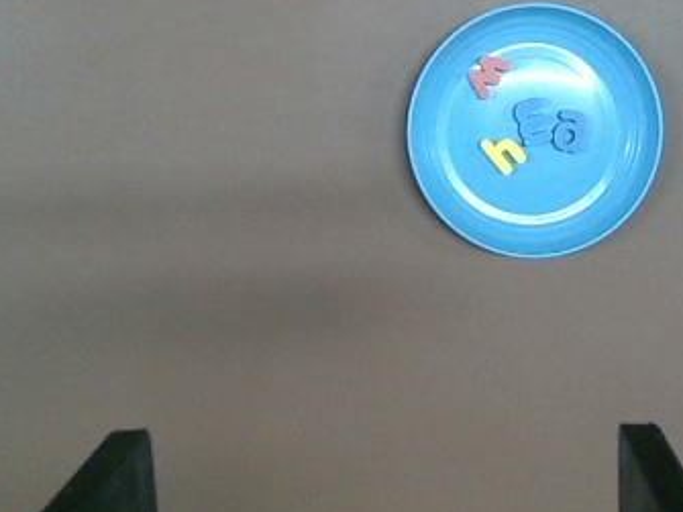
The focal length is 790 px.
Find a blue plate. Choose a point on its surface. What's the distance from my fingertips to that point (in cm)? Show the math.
Where the fingertips would meet: at (388, 437), depth ≈ 16.4 cm
Blue plate: at (533, 107), depth ≈ 62.8 cm
Forward = object depth - fingertip depth = 62.8 - 16.4 = 46.4 cm
Right of the fingertips ≈ 8.4 cm
Down from the fingertips ≈ -9.4 cm
Total distance = sqrt(forward^2 + right^2 + down^2) = sqrt(46.4^2 + 8.4^2 + (-9.4)^2) = 48.1 cm
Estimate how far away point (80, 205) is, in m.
0.64
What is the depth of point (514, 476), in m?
0.66
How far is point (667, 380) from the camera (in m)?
0.65
